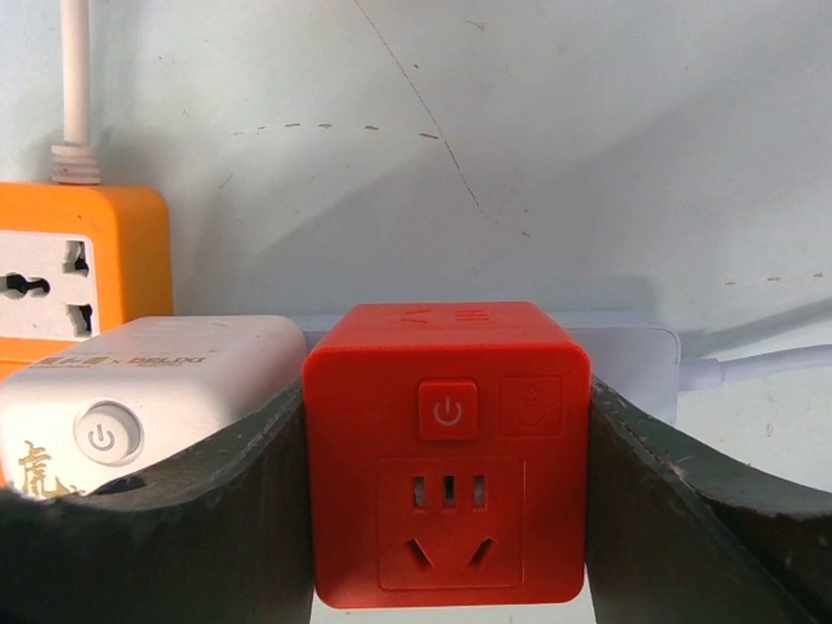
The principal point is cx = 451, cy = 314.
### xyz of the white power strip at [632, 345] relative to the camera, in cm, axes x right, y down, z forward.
[5.6, 0.9, 17.3]

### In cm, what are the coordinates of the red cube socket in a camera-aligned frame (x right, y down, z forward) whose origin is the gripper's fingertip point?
[0.0, -0.4, -4.0]

